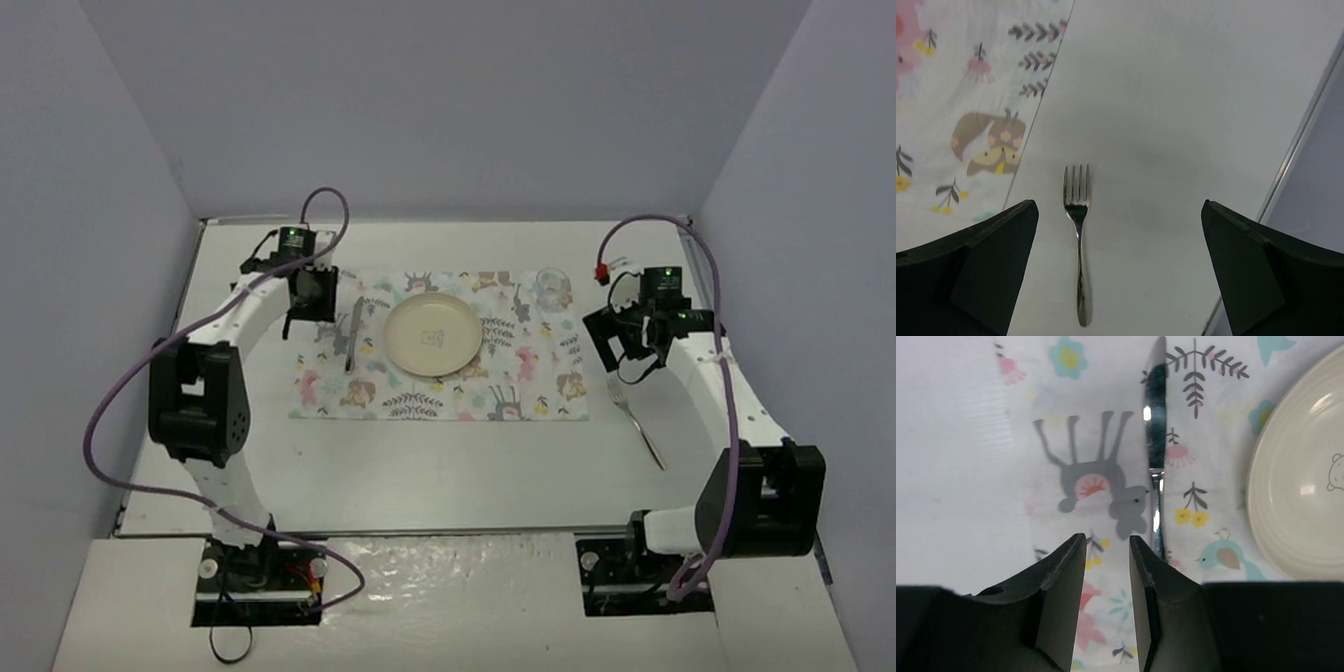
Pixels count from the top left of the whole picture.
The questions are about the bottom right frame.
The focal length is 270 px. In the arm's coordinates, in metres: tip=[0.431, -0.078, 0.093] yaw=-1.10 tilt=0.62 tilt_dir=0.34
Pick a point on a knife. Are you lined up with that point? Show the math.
Knife: at (1155, 420)
Spot straight below the gripper: (1102, 506)
Gap right in the picture ≈ 0.038 m
Gap up in the picture ≈ 0.065 m
Picture right, in the arm's axes = (cos(yaw), sin(yaw)) = (cos(-1.10), sin(-1.10)) = (0.454, -0.891)
Picture up, in the arm's axes = (-sin(yaw), cos(yaw)) = (0.891, 0.454)
Move = gap right · picture right + gap up · picture up = 0.038 · (0.454, -0.891) + 0.065 · (0.891, 0.454) = (0.075, -0.004) m
New position = tip + move = (0.431, -0.078) + (0.075, -0.004) = (0.506, -0.082) m
Distance to move = √(0.075² + (-0.004)²) = 0.075 m
Lined up (within 0.02 m)? 0.075 ≥ 0.02, so no
